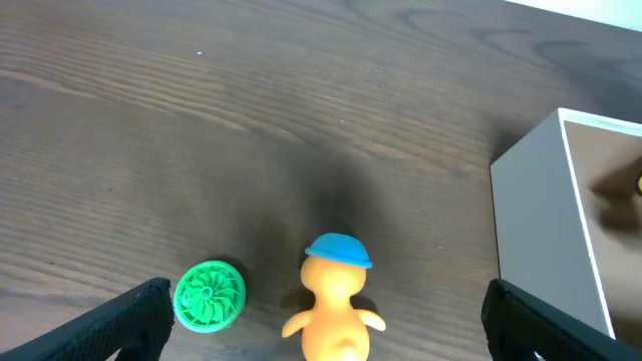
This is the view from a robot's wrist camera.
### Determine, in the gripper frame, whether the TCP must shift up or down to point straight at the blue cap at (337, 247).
down

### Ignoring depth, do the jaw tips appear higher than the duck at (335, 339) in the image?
yes

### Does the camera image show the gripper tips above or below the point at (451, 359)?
above

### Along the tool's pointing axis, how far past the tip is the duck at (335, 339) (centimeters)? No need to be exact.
8 cm

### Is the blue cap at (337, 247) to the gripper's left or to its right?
right

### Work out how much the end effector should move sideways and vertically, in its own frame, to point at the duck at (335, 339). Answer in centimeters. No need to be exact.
1 cm right, 12 cm down

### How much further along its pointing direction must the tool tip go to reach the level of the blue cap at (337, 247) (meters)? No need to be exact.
0.13 m

